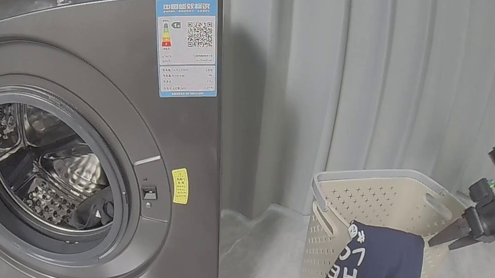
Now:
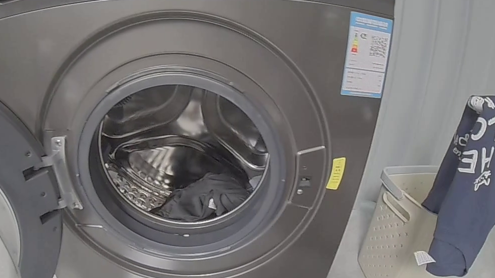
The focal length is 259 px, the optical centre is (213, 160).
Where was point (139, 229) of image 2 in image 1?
[29, 235]
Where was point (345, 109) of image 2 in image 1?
[167, 113]
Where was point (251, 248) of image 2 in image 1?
[121, 260]
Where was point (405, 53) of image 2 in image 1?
[357, 45]
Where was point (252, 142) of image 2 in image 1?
hidden
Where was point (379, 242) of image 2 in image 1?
[312, 255]
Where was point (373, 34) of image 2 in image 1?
[189, 20]
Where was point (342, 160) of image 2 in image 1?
[183, 171]
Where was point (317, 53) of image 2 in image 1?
[123, 55]
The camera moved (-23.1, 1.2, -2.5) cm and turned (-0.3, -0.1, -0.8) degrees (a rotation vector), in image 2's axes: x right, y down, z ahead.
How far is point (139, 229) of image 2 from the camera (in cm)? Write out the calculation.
Match in image 1: (29, 235)
Lens distortion: too large to triangulate
Depth by eye: about 46.1 cm
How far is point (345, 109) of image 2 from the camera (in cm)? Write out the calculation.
Match in image 1: (167, 113)
Lens distortion: too large to triangulate
Depth by eye: about 33.1 cm
